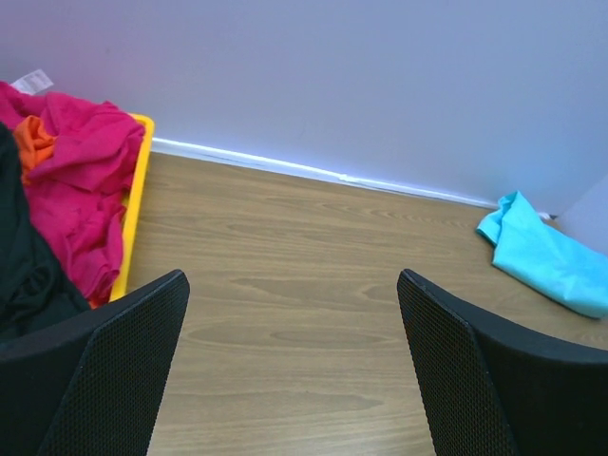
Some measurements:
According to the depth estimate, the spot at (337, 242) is 0.584 meters from the camera.
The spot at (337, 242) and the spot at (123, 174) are 0.318 meters apart.
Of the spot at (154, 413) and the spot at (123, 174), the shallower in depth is the spot at (154, 413).
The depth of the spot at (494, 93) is 0.611 meters.
